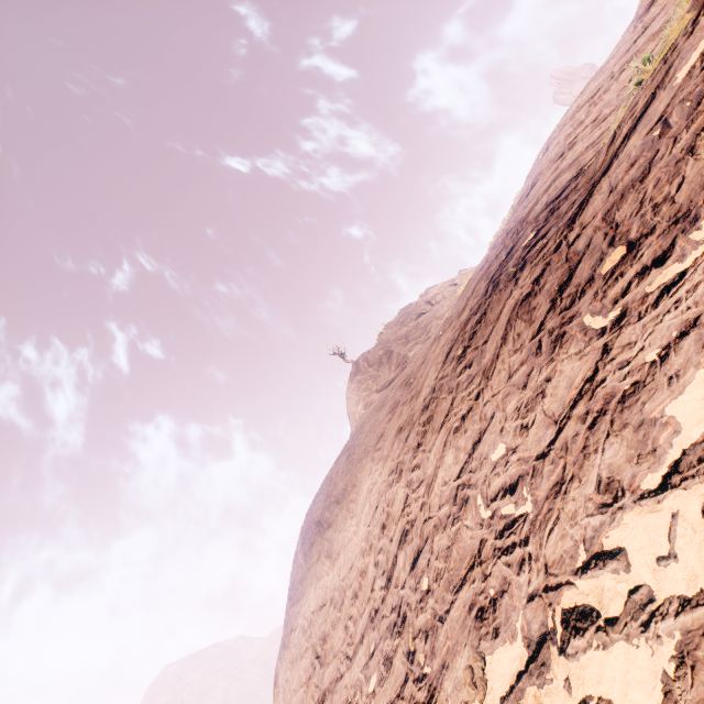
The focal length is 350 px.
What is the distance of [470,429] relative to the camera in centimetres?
682

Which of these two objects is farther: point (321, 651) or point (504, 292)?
point (321, 651)

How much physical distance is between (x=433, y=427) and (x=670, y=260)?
6425 millimetres

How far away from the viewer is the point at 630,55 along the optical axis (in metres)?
8.95

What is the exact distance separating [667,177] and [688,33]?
2.85 metres

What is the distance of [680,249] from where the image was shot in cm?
321

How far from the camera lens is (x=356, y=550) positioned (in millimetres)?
13055

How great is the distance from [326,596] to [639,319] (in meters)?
15.6

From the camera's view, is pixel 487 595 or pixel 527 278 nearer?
pixel 487 595

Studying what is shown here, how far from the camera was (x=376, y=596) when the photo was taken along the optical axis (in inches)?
379

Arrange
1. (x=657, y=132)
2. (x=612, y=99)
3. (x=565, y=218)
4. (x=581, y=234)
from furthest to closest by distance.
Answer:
1. (x=612, y=99)
2. (x=565, y=218)
3. (x=581, y=234)
4. (x=657, y=132)

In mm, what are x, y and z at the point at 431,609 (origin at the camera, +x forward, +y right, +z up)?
(5664, 1283, -4151)

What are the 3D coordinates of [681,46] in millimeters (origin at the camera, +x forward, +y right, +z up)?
(4840, 4530, 4197)

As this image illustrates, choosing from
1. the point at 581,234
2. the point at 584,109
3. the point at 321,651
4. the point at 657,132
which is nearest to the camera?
the point at 657,132

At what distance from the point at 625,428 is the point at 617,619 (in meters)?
1.42

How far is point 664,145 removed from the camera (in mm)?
4125

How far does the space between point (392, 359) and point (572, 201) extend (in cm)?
2348

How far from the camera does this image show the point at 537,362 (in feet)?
17.1

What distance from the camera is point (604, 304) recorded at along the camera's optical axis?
4117mm

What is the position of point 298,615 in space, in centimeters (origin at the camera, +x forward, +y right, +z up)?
(1608, -244, -1203)

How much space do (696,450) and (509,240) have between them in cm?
830

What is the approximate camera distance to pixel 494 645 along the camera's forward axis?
352 centimetres

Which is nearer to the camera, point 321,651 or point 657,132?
point 657,132
